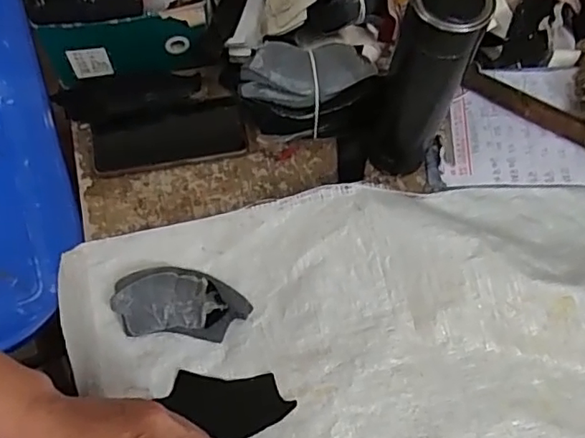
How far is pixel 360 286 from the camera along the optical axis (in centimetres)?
55.1

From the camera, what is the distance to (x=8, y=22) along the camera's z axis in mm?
863

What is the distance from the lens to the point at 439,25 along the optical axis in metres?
0.424

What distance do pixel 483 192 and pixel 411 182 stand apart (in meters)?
0.077

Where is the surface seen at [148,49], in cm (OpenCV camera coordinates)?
(-15.7, -18.6, 61.8)

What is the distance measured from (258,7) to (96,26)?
18.9 cm

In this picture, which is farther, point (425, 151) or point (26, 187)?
point (26, 187)

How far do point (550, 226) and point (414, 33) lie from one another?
283 millimetres

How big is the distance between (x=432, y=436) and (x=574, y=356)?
0.157 metres

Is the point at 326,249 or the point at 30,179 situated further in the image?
the point at 30,179

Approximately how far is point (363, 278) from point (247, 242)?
12.0cm

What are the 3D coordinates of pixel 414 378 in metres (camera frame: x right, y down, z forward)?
(0.114, 0.149, 0.527)

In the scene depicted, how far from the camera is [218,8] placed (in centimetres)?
65.2

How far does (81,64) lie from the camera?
0.612m

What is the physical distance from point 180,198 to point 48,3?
0.762 feet

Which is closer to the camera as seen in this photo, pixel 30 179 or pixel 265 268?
pixel 265 268

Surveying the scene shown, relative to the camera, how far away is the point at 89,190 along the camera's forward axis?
0.592 m

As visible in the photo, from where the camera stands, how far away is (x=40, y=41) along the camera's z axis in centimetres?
58.2

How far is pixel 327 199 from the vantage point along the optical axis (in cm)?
57.0

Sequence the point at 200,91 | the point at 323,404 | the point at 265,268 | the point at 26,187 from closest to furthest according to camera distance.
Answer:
the point at 323,404, the point at 265,268, the point at 200,91, the point at 26,187

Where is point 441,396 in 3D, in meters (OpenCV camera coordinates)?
(0.138, 0.164, 0.522)

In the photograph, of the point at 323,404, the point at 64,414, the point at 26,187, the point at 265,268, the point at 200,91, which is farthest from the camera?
the point at 26,187

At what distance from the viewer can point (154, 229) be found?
0.571 meters
